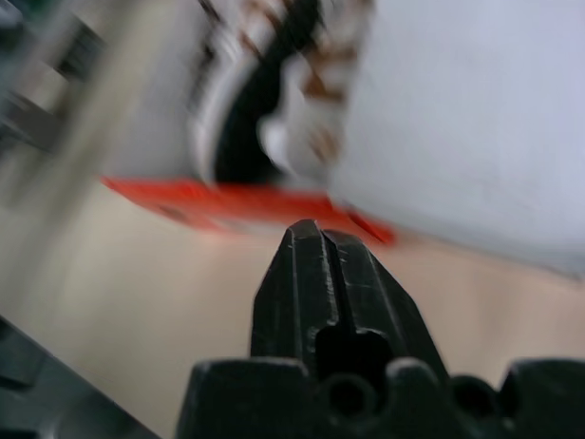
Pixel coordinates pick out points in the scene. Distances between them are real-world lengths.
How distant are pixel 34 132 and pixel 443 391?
47.5 cm

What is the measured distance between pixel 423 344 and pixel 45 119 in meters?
0.47

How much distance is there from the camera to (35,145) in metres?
0.41

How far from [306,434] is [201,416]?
0.043 feet

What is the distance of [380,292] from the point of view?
0.07m

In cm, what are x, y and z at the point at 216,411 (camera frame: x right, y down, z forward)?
(-0.9, 2.4, 4.6)

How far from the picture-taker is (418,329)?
0.06 meters

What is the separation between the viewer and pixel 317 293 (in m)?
0.07

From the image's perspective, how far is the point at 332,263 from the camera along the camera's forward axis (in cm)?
7.4

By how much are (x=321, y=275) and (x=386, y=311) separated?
1.3 cm

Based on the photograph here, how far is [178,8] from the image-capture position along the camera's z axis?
0.803 feet

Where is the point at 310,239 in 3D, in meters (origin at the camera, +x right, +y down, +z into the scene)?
(0.004, 0.004, 0.079)

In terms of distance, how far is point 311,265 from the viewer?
7.1 centimetres

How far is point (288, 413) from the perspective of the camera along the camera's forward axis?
4.6cm

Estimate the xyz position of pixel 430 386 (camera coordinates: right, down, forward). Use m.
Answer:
(0.019, 0.023, 0.052)

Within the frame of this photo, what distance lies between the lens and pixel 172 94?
9.97 inches

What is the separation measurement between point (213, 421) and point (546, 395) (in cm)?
4.3
